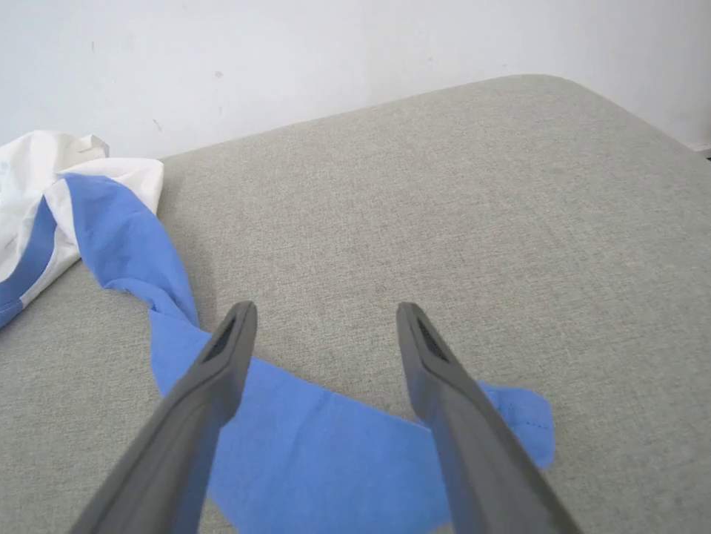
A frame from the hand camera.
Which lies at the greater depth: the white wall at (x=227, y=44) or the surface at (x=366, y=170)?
white wall at (x=227, y=44)

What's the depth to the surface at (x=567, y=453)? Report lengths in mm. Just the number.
173

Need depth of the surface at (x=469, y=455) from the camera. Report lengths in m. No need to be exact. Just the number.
0.07

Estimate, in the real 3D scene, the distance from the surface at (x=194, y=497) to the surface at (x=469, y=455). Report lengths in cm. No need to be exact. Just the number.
5

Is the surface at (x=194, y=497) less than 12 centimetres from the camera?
yes

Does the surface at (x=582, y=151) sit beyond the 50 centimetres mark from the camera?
no

